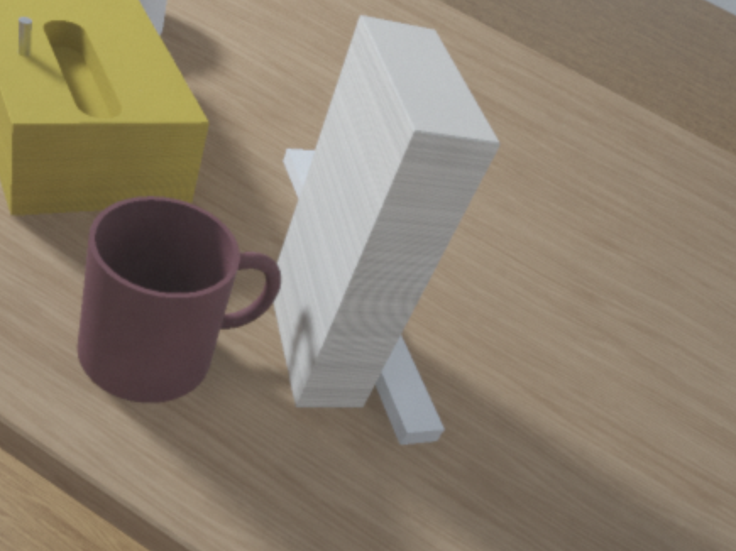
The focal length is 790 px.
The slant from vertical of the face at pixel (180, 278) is 0°.
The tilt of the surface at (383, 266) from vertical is 0°.
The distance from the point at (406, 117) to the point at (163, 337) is 0.173 m.
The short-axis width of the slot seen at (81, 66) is 0.030 m.
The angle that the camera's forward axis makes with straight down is 51°.
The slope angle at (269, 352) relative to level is 0°.
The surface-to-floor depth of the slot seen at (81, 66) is 0.021 m.
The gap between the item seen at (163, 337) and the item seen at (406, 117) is 0.014 m.
